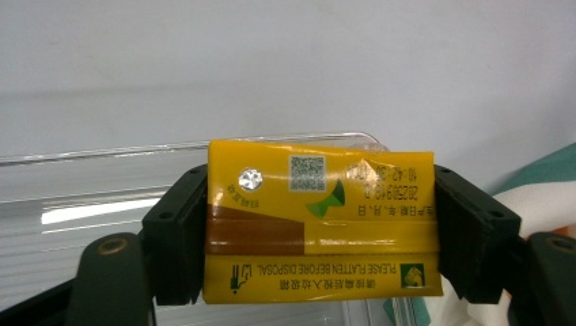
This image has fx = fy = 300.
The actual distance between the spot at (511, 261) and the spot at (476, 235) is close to 0.9 centimetres.
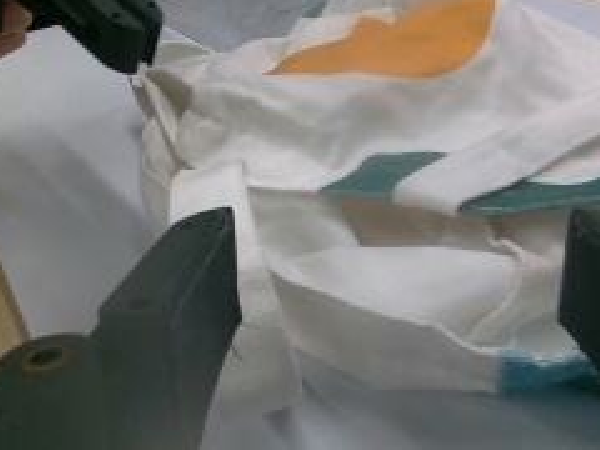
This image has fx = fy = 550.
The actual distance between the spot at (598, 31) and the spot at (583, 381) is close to 34.1 centimetres.
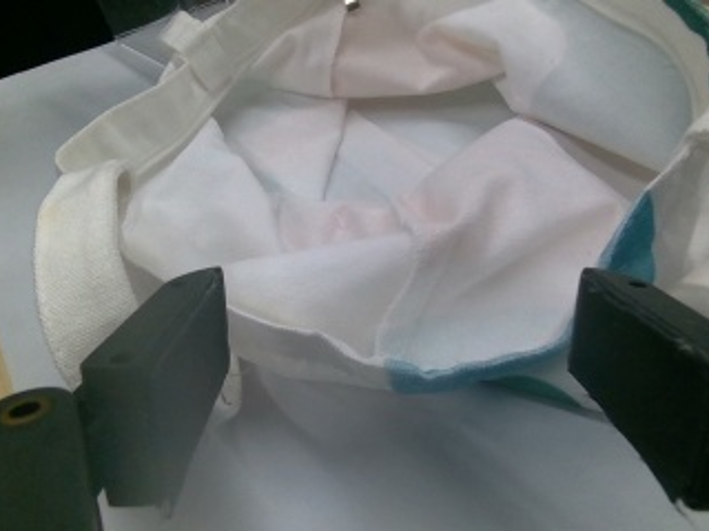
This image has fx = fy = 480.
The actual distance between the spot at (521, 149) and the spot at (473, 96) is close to 11.4 centimetres.
